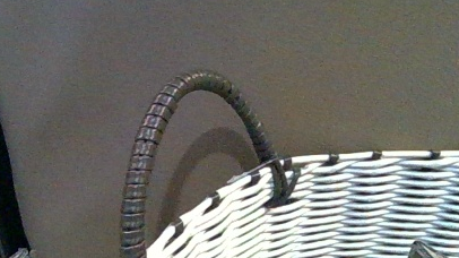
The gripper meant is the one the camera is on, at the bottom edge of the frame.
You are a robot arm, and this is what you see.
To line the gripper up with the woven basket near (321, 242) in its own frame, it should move 4.1 in right and 6.3 in down.
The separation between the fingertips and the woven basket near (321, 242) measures 10.6 in.
